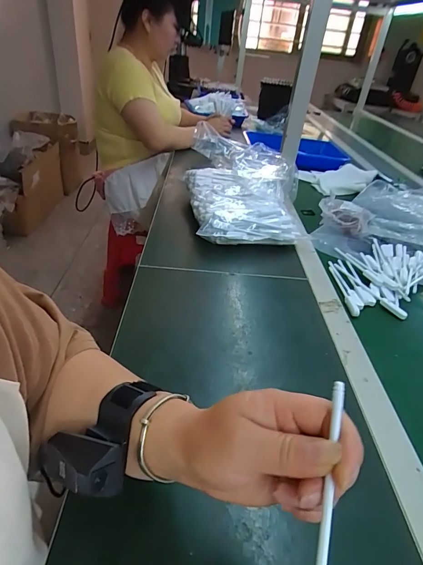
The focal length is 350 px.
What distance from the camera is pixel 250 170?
832 millimetres

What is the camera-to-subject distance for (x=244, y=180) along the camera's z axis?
79.8 cm

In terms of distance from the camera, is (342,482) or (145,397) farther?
(145,397)

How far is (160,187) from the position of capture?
1337 mm

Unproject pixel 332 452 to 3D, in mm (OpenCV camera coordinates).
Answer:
(62, 87, 179)

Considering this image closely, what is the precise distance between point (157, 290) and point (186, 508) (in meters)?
0.318

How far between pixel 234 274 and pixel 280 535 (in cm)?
39.1

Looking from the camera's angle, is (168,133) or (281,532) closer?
(281,532)

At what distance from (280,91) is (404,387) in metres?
1.787

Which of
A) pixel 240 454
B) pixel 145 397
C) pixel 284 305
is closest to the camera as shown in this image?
pixel 240 454

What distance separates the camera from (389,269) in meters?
0.648

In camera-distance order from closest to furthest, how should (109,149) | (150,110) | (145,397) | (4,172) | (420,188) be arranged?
(145,397) < (420,188) < (150,110) < (109,149) < (4,172)

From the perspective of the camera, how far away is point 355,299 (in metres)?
0.570

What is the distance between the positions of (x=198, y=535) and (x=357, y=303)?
41.1cm

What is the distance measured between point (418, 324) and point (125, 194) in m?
1.143

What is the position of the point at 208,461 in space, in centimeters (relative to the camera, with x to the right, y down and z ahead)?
(-0.2, 10.5, 20.5)

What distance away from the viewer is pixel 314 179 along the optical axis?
1095mm

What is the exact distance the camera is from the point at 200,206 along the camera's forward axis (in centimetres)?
72.7

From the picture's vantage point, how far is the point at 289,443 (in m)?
0.192

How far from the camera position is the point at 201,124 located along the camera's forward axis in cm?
116.8

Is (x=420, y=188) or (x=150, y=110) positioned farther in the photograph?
(x=150, y=110)

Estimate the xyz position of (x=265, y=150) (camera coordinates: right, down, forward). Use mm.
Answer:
(142, -346, 915)

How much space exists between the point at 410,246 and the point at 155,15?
47.64 inches
